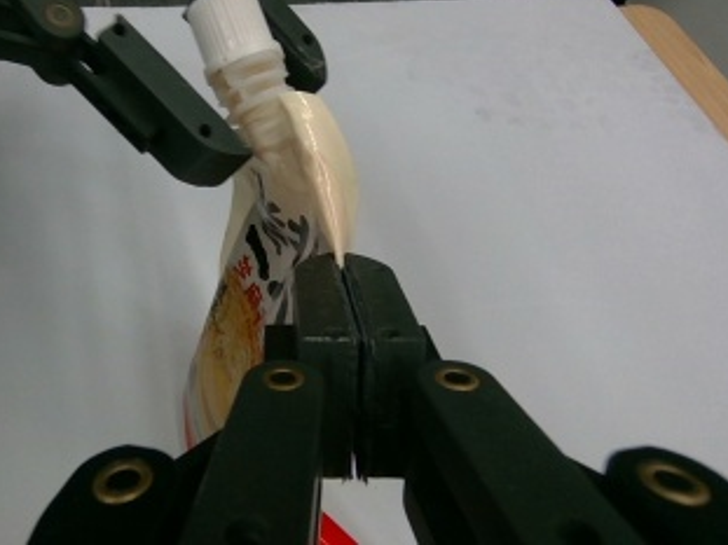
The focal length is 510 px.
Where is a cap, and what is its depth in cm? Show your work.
Pixel: (223, 12)
Opposite edges: (197, 41), (262, 15)
Size in the image = √((262 − 197)² + (41 − 15)²) = 70 px
Real size ≈ 1.3 cm
Depth = focal length × real size ÷ size in the image = 510 × 1.3 ÷ 70 = 9.5 cm
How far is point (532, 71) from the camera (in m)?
0.372
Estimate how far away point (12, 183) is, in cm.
26.6
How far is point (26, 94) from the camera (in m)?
0.296
